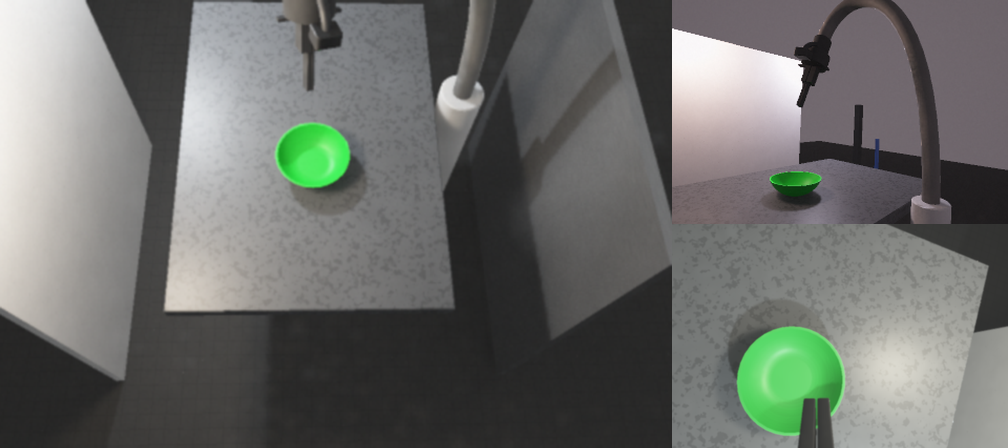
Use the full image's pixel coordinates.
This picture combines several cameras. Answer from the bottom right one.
Question: Side offset from my fingertips to the bowl at pixel (789, 378)? Reply in plain English.
Answer: It's 0.041 m left.

Question: What's the forward offset of the bowl at pixel (789, 378) from the fingertips along the tool axis? Reply in plain English.
Answer: Something like 0.220 m.

